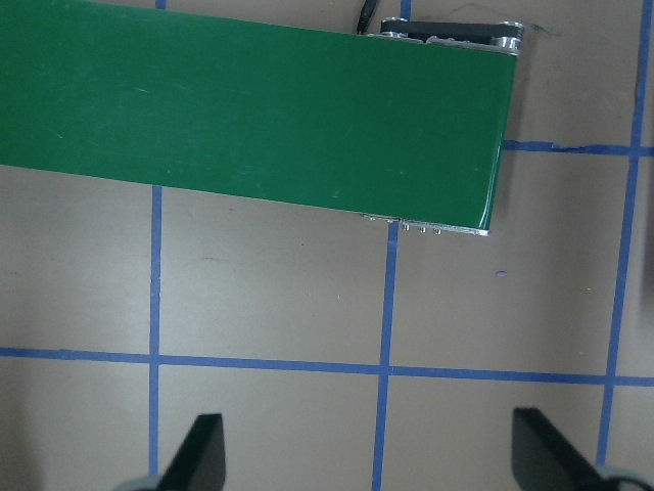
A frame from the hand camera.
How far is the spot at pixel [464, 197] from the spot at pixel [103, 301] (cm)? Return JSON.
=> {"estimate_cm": 38.0}
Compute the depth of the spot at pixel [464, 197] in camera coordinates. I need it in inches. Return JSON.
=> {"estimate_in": 16.2}
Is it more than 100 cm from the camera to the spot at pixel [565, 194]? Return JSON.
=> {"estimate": false}
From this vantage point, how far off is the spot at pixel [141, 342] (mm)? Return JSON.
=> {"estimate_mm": 502}
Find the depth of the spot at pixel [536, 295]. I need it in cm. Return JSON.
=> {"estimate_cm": 49.2}
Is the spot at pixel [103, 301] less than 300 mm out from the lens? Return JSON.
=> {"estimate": false}
